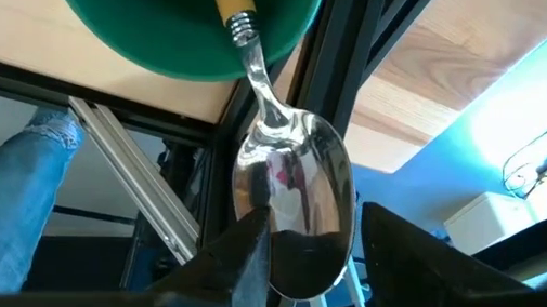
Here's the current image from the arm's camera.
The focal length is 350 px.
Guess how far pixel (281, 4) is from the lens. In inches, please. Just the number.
4.1

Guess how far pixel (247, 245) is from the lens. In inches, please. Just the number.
2.8

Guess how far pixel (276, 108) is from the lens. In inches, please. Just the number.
4.2

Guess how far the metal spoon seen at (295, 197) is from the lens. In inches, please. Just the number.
4.3

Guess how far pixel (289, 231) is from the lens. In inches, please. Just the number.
4.4

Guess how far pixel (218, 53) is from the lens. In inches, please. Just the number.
4.6

